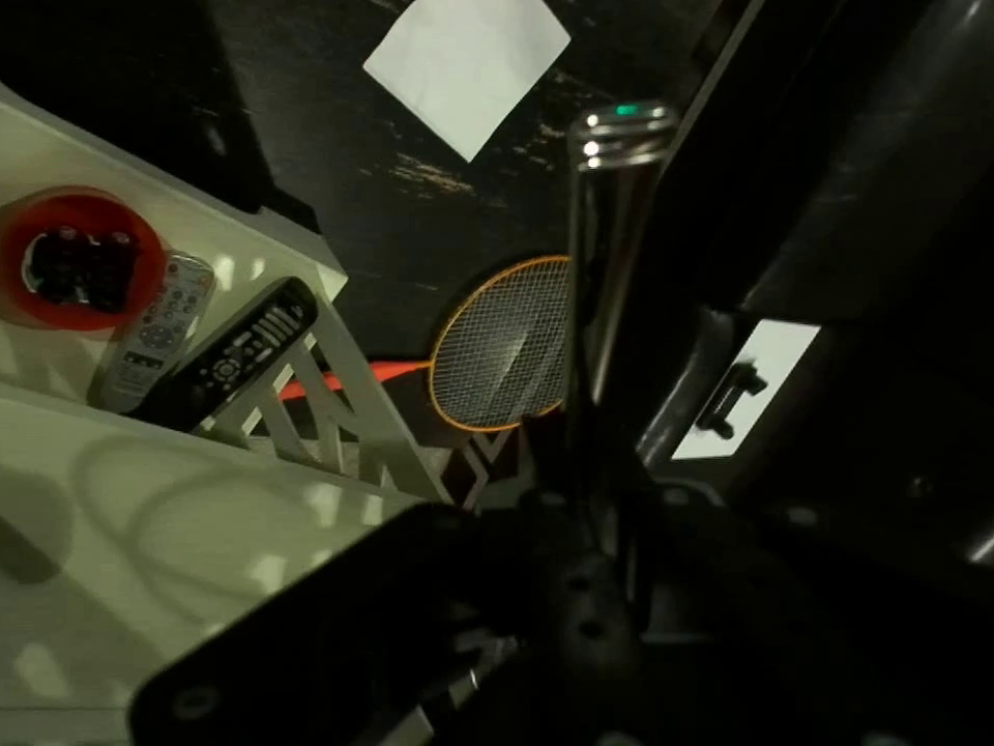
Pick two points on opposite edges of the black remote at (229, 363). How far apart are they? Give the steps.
True span ≈ 5.5 cm
Edge pixels: (211, 341), (248, 385)
Apparent span = sqrt((248 - 211)^2 + (385 - 341)^2) = 57 px
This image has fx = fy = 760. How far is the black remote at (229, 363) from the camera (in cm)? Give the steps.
Distance = focal length * true span / apparent span = 760 * 5.5 / 57 = 73.3 cm
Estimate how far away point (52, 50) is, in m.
0.611
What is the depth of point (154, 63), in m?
0.648
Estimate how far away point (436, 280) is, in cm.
91.9
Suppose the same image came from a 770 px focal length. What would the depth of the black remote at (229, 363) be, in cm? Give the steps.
Distance = focal length * true span / apparent span = 770 * 5.5 / 57 = 74.3 cm
